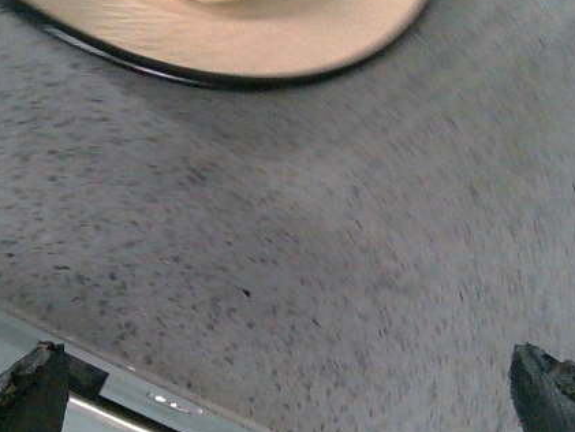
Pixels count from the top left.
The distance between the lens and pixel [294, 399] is nineteen centimetres.
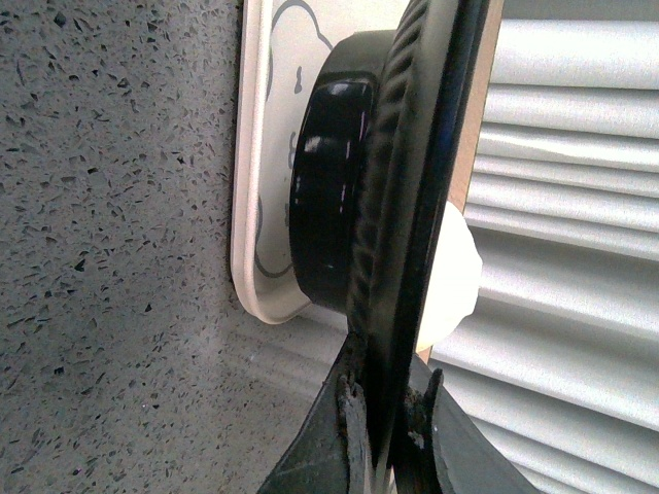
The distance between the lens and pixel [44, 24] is eight centimetres.
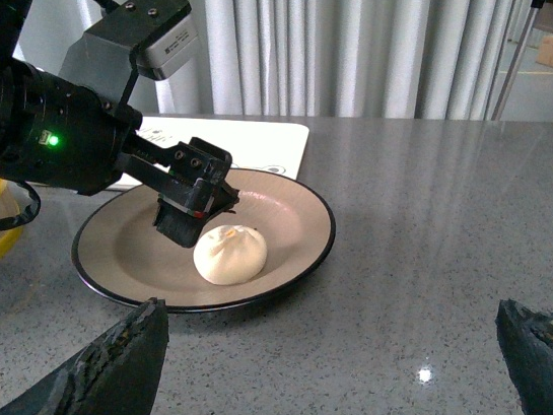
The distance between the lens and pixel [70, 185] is twenty-four centimetres.
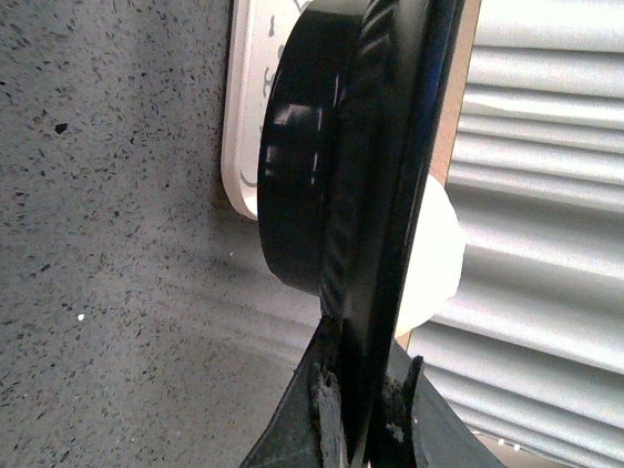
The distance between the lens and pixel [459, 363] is fifty-seven centimetres.
